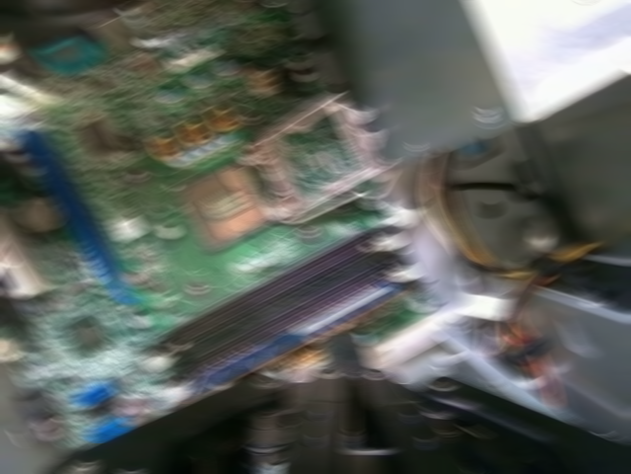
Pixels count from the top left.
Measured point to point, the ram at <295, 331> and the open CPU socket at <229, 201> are 85 mm apart.
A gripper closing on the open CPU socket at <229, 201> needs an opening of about 39 mm.
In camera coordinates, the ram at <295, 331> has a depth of 222 mm.
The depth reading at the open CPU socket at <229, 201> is 231 mm.
